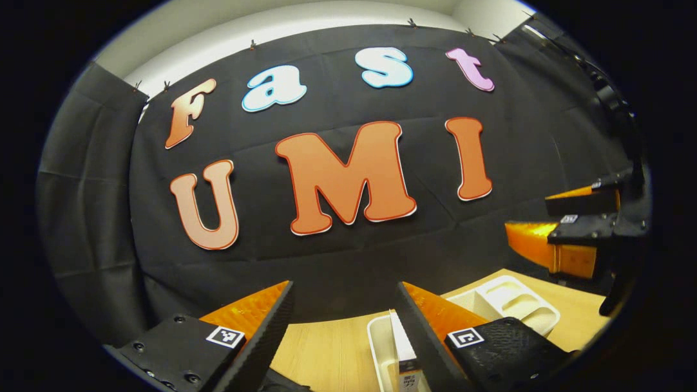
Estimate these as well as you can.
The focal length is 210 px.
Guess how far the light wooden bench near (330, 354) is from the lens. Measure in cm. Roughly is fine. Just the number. 42
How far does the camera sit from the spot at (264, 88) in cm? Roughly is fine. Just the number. 59
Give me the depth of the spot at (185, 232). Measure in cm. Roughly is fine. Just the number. 59
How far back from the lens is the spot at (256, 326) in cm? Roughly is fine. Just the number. 8
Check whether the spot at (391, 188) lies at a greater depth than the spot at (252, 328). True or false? true
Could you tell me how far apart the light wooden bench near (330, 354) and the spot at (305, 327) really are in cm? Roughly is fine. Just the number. 20
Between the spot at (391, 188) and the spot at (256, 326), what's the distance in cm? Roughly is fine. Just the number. 54
